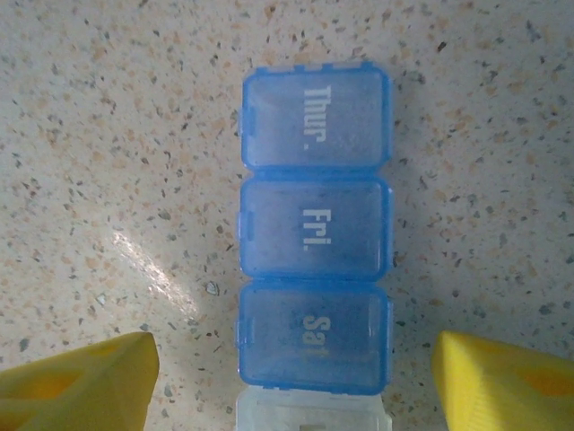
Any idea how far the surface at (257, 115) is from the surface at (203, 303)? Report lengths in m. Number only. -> 0.064
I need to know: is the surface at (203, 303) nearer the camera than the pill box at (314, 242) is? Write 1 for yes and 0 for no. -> 0
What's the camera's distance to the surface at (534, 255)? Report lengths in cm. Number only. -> 10.3
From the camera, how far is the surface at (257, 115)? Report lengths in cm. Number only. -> 9.5
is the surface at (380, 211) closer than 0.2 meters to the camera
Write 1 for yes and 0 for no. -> 1
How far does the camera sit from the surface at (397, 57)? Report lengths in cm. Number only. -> 11.1
